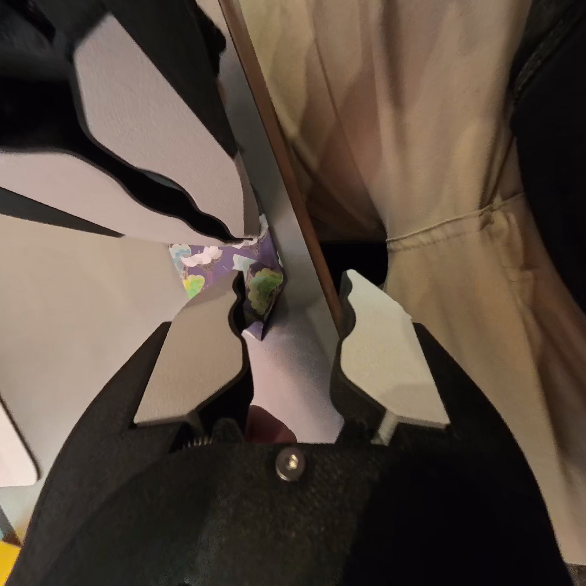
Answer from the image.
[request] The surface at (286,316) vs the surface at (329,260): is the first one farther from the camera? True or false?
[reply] False
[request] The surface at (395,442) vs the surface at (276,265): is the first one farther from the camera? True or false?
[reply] False
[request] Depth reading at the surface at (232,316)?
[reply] 3.7in
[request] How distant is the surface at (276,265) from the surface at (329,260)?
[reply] 3.6in
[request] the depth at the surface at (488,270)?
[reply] 4.4in
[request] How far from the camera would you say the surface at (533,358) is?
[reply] 4.4in
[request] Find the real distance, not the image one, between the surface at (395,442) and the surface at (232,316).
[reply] 2.5in
